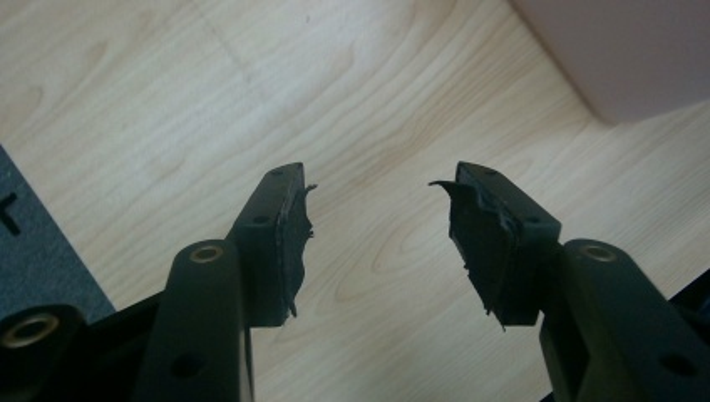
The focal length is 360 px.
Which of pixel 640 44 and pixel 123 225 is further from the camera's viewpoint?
pixel 123 225

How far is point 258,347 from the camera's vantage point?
22.4 centimetres

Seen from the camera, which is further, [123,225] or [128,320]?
[123,225]

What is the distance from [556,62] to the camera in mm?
237

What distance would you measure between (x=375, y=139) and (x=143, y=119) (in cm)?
14.8

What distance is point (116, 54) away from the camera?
9.04 inches

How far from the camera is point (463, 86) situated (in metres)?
0.236

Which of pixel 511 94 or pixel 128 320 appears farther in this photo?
pixel 511 94

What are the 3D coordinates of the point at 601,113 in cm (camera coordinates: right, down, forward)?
(15.7, -5.5, 22.7)

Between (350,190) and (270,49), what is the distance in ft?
0.342

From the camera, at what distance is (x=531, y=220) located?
78 millimetres

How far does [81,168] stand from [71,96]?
47 mm

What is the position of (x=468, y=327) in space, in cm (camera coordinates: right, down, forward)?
(7.3, 8.1, 23.0)

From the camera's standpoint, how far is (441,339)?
0.751 feet

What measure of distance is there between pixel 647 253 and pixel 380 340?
0.608 ft

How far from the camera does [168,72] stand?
229 millimetres

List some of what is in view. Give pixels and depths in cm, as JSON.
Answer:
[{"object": "box", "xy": [625, 51], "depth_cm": 18.9}]

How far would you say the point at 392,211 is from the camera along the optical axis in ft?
0.752
